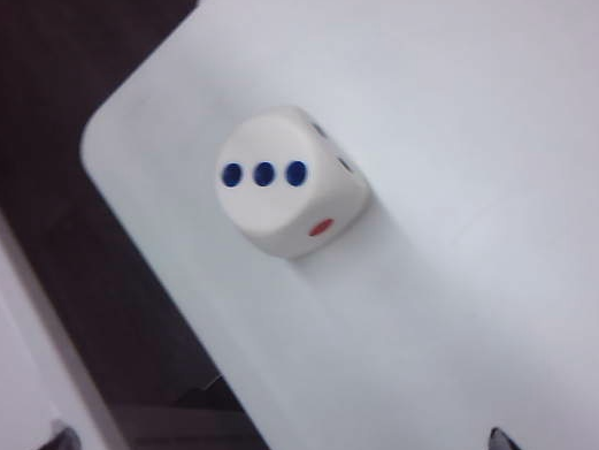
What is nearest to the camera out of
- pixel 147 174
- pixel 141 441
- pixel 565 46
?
pixel 565 46

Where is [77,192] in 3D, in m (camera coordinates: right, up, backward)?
(-0.621, 0.090, -1.518)

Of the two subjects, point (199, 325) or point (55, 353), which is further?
point (199, 325)

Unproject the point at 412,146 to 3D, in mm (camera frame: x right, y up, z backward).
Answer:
(87, 61, -401)

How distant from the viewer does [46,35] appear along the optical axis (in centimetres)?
172.2

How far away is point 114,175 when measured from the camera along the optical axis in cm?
50.9

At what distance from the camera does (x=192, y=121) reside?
0.488 m

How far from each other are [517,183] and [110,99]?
15.47 inches

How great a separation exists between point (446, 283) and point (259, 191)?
14.7 centimetres

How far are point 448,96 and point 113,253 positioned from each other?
120.0 cm

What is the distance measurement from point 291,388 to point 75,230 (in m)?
1.262

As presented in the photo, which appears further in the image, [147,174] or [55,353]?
[147,174]

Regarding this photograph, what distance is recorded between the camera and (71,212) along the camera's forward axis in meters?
1.508

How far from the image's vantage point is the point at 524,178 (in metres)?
0.363

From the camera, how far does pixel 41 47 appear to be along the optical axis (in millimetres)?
1715

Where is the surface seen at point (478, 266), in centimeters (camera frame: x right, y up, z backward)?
(12.5, -2.9, -35.9)

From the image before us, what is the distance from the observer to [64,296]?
1.447 metres

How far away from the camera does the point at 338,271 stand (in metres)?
0.396

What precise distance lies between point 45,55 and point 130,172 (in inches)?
56.60

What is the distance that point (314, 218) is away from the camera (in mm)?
342

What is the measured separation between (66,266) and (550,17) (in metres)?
1.385

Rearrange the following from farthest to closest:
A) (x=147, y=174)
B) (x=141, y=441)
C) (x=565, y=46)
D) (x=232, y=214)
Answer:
(x=147, y=174)
(x=141, y=441)
(x=565, y=46)
(x=232, y=214)
